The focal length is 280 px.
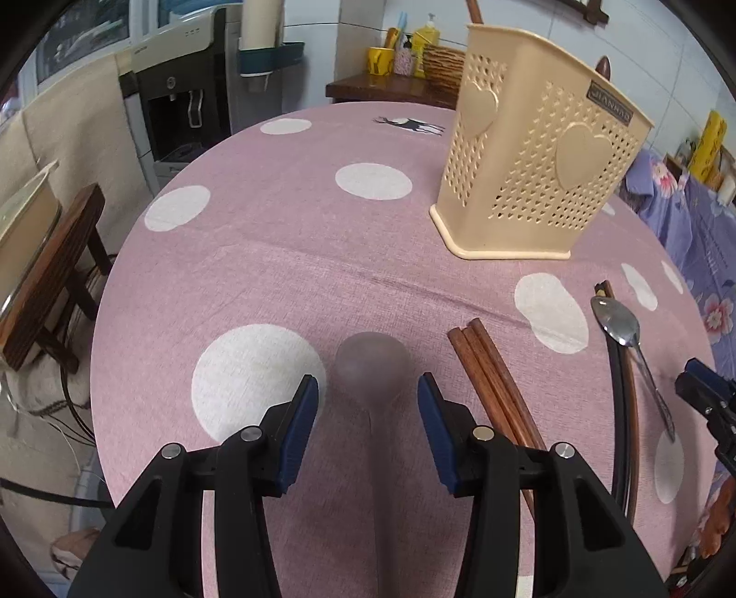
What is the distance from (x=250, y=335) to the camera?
0.139 m

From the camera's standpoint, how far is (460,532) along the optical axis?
0.300 ft

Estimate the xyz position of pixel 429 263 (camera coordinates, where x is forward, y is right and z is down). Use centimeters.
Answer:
(18.1, 4.0, -3.0)

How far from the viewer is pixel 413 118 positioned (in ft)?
1.229

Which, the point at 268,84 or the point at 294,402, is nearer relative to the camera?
the point at 294,402

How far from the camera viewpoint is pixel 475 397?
131 millimetres

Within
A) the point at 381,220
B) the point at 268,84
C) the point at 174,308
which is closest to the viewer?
the point at 174,308

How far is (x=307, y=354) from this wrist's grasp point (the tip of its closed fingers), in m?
0.033

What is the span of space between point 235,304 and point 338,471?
0.346 feet

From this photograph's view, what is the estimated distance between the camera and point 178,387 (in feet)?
0.385

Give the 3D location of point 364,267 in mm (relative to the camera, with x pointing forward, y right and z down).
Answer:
(173, -3, -25)

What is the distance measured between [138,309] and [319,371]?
0.428ft

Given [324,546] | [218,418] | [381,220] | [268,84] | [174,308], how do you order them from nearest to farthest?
[324,546] < [218,418] < [174,308] < [381,220] < [268,84]

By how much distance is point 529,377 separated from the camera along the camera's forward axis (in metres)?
0.140

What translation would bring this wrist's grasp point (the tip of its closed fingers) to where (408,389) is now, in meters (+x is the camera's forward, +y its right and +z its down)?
(0.001, 0.019, 0.005)

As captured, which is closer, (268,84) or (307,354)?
(307,354)

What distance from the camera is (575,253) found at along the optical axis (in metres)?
0.216

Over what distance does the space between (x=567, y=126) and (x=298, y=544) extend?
0.798 feet

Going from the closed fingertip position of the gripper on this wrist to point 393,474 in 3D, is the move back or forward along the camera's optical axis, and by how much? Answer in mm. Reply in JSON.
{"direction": "back", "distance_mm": 23}

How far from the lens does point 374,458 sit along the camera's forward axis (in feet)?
0.365

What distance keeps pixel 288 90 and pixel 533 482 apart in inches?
36.46

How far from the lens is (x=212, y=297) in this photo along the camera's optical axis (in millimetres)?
150

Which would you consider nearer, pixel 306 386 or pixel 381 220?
pixel 306 386

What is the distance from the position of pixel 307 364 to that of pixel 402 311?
0.196 ft

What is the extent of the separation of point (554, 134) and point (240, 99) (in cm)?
68.0

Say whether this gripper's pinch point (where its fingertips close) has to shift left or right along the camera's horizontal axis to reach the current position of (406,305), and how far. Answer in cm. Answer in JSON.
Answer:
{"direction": "right", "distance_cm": 2.2}

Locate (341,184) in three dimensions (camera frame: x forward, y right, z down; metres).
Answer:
(0.228, -0.024, -0.107)
